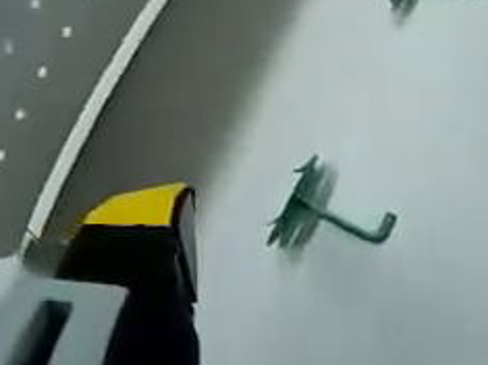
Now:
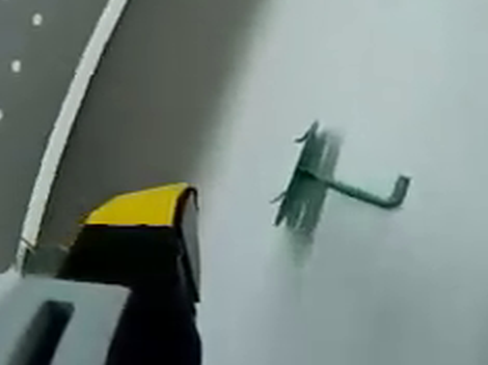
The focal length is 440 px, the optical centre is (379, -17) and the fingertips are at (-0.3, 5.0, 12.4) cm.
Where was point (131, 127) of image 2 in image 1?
[143, 146]
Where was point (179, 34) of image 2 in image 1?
[198, 62]
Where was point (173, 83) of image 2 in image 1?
[187, 107]
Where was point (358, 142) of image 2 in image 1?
[352, 175]
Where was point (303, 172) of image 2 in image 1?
[297, 201]
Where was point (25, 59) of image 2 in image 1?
[52, 66]
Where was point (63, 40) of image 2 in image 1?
[88, 54]
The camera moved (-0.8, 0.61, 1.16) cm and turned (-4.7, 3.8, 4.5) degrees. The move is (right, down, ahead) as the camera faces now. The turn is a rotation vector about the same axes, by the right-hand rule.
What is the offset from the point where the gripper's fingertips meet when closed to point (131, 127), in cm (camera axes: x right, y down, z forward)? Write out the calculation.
In image 1: (143, 146)
Lens distortion: too large to triangulate
Estimated depth ≈ 18.3 cm
Right of the camera ≈ -12.2 cm
Down from the camera ≈ 7.1 cm
From the fingertips = (right, down, depth) - fingertips = (-12.2, 7.1, 18.3) - (-0.3, 5.0, 12.4) = (-11.9, 2.1, 5.9) cm
Between the fingers? no
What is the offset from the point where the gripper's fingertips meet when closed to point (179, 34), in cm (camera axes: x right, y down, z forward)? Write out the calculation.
In image 1: (198, 62)
Lens distortion: too large to triangulate
Estimated depth ≈ 20.7 cm
Right of the camera ≈ -10.2 cm
Down from the camera ≈ 2.6 cm
From the fingertips = (right, down, depth) - fingertips = (-10.2, 2.6, 20.7) - (-0.3, 5.0, 12.4) = (-9.9, -2.4, 8.3) cm
Between the fingers? no
